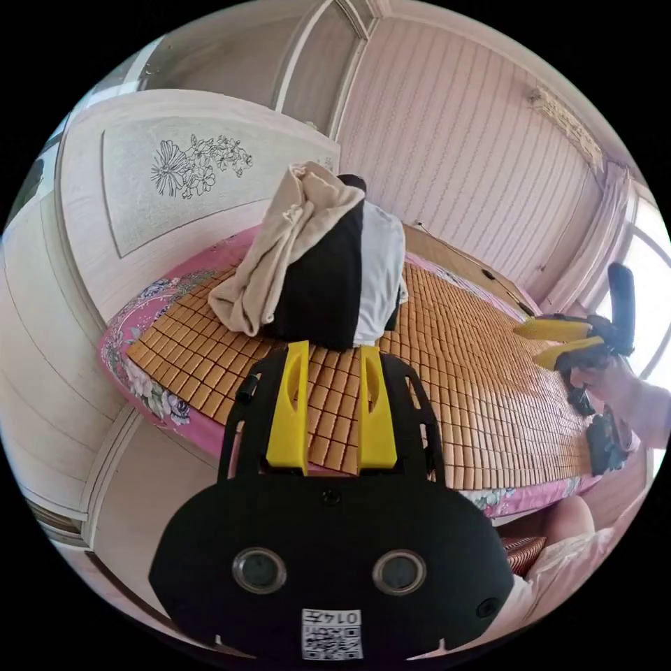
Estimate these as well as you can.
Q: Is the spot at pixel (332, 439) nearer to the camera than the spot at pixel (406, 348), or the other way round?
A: spot at pixel (332, 439)
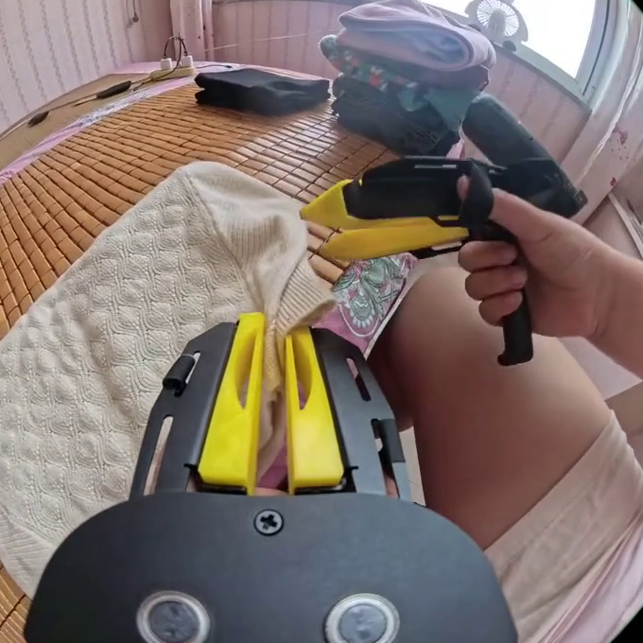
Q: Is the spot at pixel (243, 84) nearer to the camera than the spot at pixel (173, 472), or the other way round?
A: spot at pixel (173, 472)
